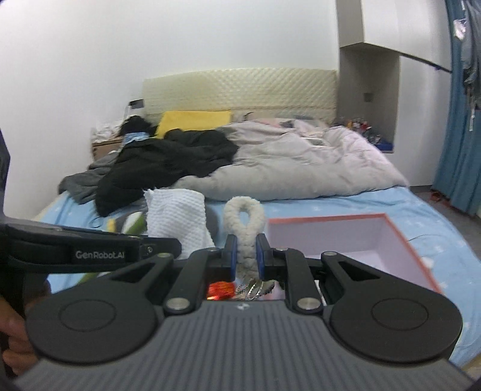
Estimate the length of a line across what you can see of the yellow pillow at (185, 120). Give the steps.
Actual size ≈ 66.3 cm
Edge pixels: (157, 125), (232, 113)
Size in pixels = √((232 - 157)² + (125 - 113)²) = 76 px
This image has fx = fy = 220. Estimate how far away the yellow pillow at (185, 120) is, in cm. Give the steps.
Depth = focal length · actual size / size in pixels = 220 · 66.3 / 76 = 191.9 cm
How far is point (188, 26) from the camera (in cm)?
168.9
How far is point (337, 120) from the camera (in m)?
1.941
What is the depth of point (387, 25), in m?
1.119
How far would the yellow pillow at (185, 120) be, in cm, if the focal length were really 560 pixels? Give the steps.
Depth = focal length · actual size / size in pixels = 560 · 66.3 / 76 = 488.5 cm
